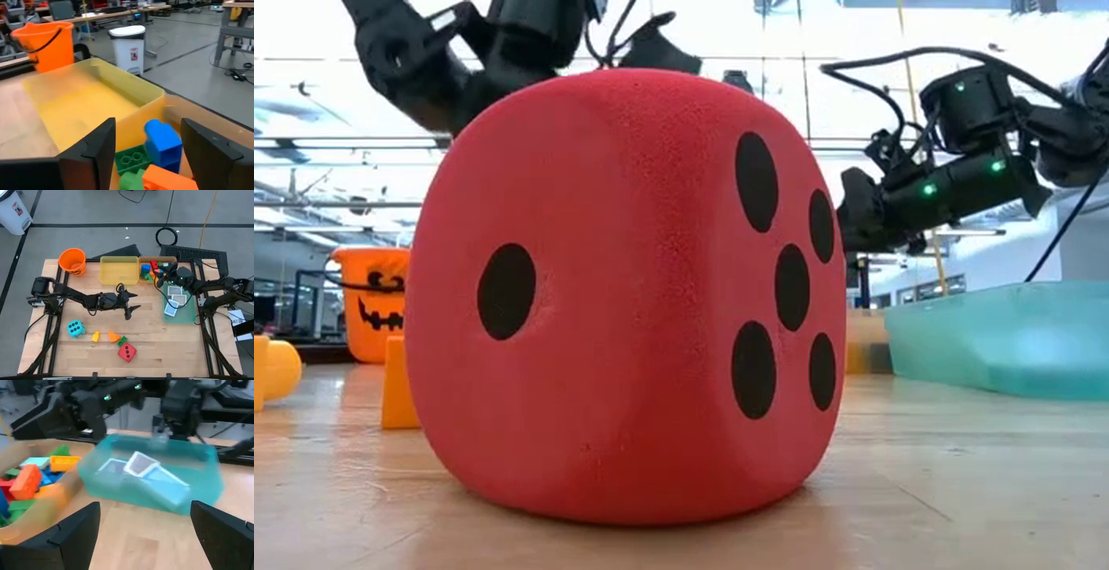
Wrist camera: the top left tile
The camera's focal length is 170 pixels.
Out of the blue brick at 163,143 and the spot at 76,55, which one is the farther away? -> The spot at 76,55
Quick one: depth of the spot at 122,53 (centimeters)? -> 214.8cm
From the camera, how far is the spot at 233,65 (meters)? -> 2.373m
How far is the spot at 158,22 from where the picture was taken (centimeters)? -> 533.3cm
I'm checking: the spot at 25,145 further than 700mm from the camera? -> No
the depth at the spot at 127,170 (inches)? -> 8.6in
